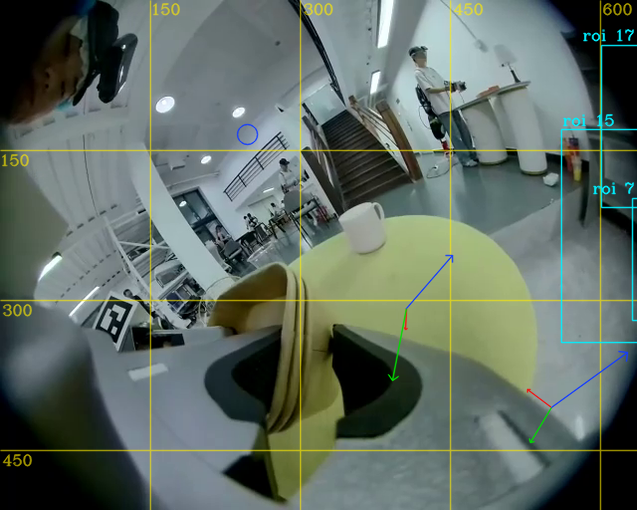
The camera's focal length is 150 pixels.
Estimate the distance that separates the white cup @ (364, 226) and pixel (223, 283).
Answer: 1.60 meters
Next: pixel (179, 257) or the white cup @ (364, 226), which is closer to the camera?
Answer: The white cup @ (364, 226)
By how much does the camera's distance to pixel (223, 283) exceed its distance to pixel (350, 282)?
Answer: 1.13 meters
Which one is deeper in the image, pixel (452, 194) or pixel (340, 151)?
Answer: Pixel (340, 151)
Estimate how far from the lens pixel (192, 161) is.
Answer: 4.70 meters
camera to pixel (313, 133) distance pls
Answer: 3.16 meters
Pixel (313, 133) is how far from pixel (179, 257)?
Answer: 3.78 meters
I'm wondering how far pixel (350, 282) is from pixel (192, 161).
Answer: 7.95 meters
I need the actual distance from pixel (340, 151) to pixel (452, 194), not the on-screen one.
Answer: 2.93 meters
